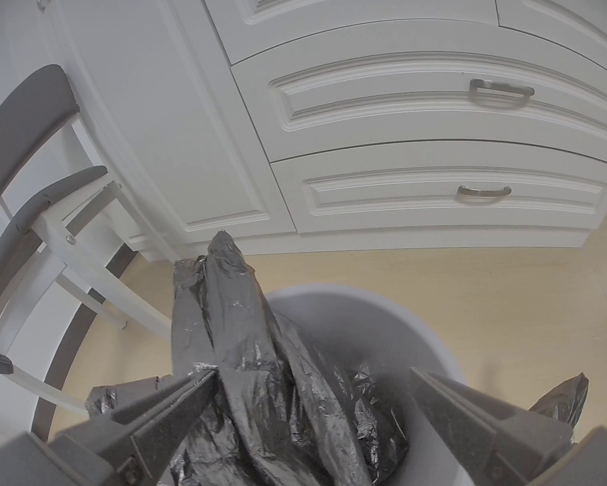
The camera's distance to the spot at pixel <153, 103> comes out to 32.4 cm.
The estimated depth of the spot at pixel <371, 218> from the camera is 42.6 cm.
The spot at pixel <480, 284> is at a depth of 34.9 cm.
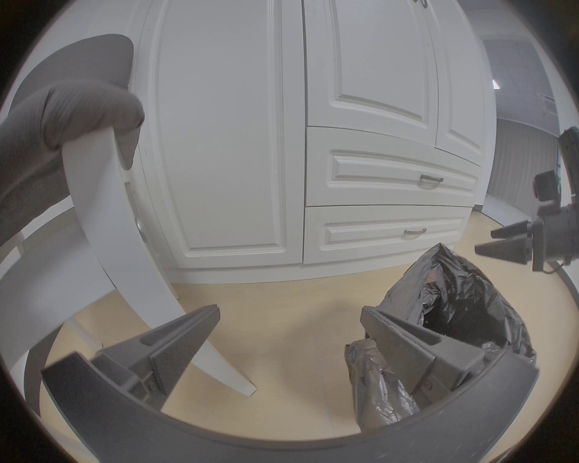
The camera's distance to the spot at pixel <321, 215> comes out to 39.1 cm.
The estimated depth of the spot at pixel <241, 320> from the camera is 38.2 cm.
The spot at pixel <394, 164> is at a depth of 33.7 cm.
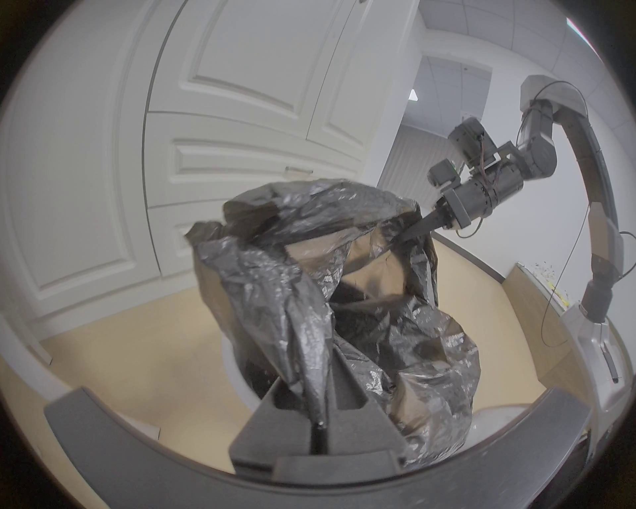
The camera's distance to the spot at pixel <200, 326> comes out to 35.7 cm.
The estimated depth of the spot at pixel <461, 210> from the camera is 16.0 cm.
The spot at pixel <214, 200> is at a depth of 35.6 cm.
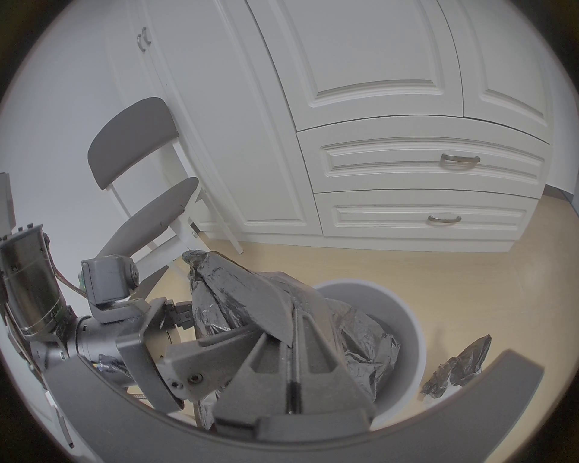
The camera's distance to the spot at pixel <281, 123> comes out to 34.4 cm.
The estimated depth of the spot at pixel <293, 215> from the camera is 55.9 cm.
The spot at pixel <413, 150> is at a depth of 27.2 cm.
